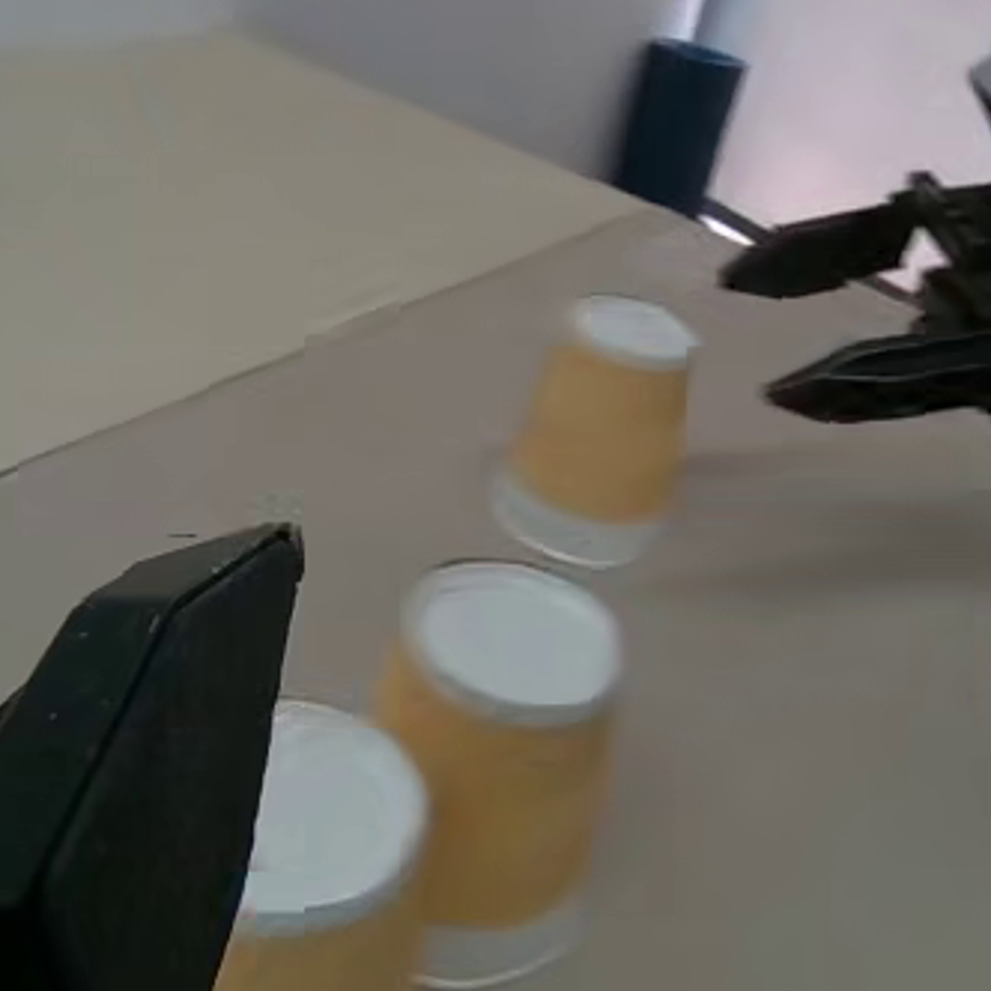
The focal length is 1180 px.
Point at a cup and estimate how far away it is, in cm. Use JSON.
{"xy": [586, 476], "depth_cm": 43.8}
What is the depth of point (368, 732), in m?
0.224
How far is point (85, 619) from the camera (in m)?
0.077
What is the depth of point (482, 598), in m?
0.273
